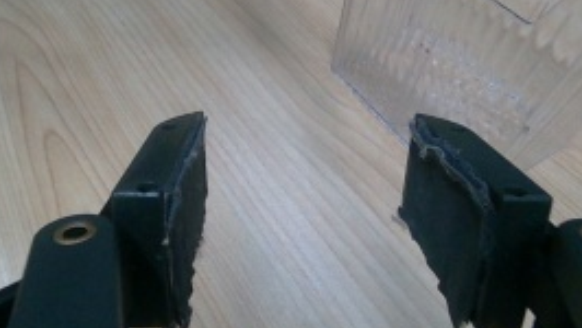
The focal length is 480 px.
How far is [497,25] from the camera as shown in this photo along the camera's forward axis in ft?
0.520

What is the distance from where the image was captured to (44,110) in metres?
0.207

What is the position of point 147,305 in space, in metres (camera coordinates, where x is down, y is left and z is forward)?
(0.023, 0.023, 0.077)

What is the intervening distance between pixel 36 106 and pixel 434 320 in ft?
0.618

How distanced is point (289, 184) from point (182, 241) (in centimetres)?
12.4

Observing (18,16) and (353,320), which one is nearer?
(353,320)

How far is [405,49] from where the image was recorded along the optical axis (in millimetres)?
198

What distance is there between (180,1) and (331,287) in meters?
0.185

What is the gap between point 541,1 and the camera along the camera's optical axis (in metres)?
0.144

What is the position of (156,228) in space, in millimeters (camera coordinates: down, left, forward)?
(10, 21, 72)

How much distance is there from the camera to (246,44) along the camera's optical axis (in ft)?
0.834

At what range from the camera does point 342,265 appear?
0.185 m

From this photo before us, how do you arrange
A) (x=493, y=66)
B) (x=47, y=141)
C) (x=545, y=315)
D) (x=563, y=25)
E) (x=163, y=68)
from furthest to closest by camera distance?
(x=163, y=68)
(x=47, y=141)
(x=493, y=66)
(x=563, y=25)
(x=545, y=315)

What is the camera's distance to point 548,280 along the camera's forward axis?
7.5cm

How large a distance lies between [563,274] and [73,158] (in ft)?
0.591

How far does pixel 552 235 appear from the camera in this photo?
0.246 feet

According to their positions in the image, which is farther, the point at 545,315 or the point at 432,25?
the point at 432,25

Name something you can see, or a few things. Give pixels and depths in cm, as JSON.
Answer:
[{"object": "bin", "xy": [499, 12], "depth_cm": 15.6}]
